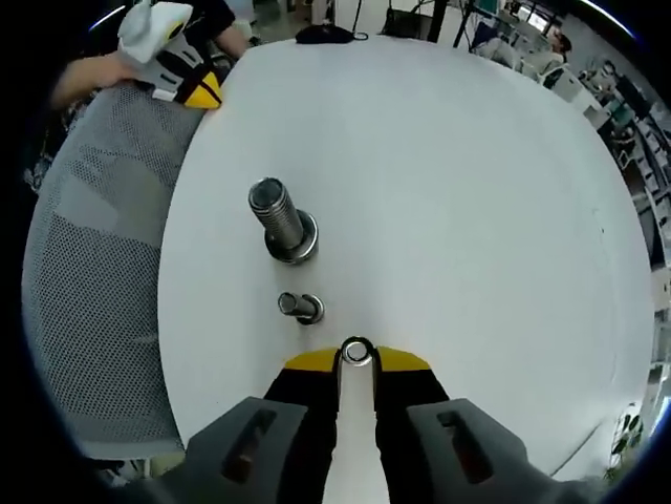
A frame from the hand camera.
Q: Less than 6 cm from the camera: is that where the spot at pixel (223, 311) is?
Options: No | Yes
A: No
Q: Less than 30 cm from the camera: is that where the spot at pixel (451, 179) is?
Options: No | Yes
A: Yes
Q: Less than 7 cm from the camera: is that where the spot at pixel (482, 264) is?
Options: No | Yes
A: No
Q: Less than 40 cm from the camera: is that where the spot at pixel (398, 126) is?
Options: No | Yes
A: Yes
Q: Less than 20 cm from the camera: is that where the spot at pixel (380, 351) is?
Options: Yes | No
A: Yes
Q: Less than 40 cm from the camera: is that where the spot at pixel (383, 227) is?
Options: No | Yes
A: Yes
